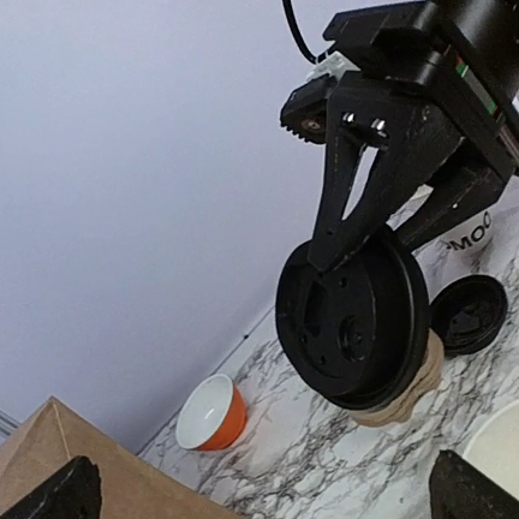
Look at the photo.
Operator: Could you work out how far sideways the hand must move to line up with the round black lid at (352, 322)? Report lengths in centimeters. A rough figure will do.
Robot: 4 centimeters to the right.
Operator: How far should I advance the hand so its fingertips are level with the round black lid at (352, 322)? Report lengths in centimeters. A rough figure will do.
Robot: Approx. 7 centimeters.
